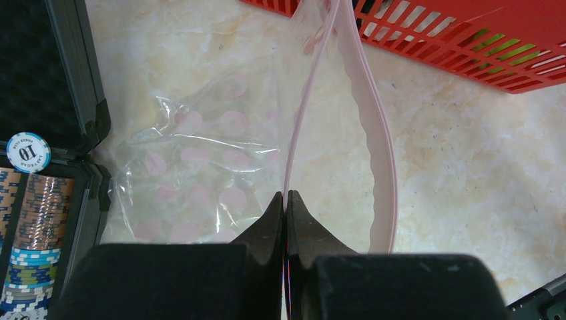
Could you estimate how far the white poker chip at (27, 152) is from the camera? 27.6 centimetres
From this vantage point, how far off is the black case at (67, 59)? 23.2 centimetres
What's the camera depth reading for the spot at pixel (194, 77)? 35.4 centimetres
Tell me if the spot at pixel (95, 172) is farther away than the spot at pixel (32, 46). yep
